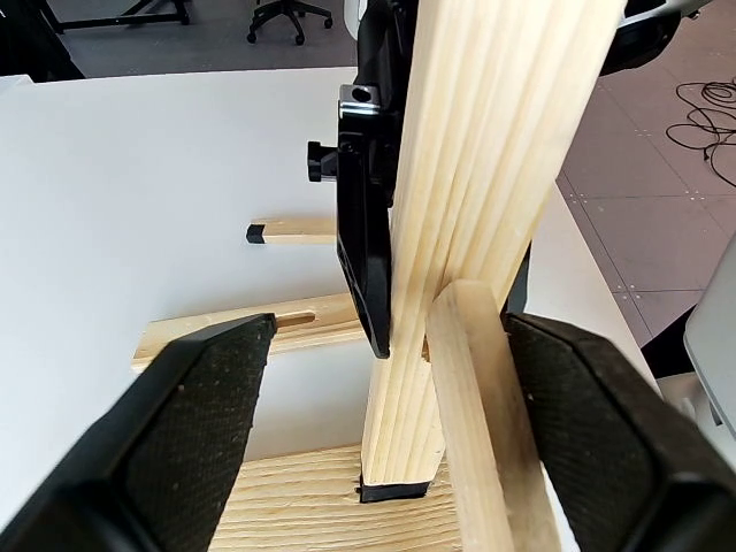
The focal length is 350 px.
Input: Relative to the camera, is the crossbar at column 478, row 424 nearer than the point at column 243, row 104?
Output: Yes.
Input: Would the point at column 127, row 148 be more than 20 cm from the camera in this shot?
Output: Yes.
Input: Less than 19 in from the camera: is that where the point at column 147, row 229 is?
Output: Yes.
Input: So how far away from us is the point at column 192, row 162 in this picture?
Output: 39.4 cm from the camera.
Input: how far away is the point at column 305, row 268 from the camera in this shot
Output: Around 30.3 cm.
